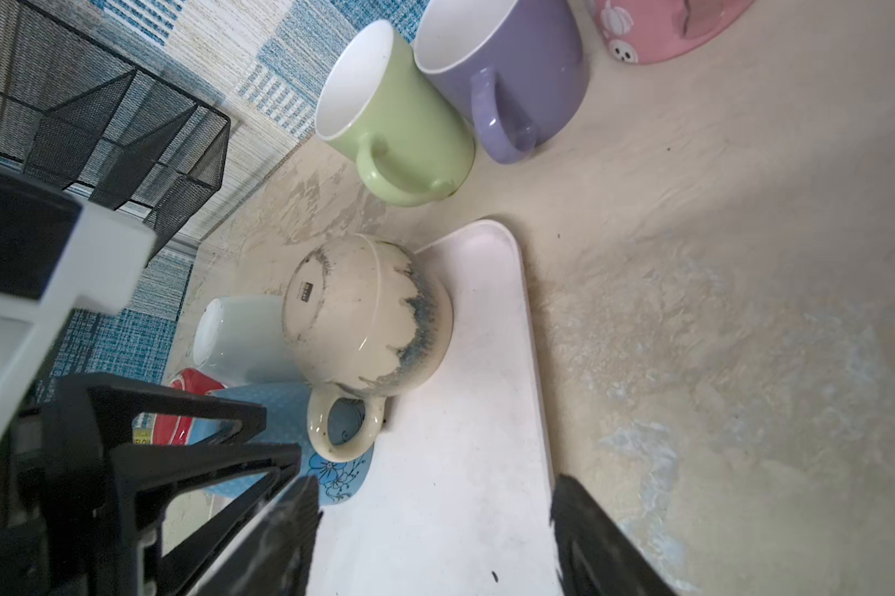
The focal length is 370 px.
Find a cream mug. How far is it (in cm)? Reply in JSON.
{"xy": [366, 305], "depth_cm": 20.9}
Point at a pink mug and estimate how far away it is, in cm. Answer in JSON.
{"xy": [660, 7], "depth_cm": 18.3}
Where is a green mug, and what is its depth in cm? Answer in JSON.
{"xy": [384, 118], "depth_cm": 23.6}
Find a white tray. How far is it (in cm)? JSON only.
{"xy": [443, 521], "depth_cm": 22.3}
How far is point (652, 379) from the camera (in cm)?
17.6
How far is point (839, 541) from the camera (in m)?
0.127
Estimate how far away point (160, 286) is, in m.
0.797
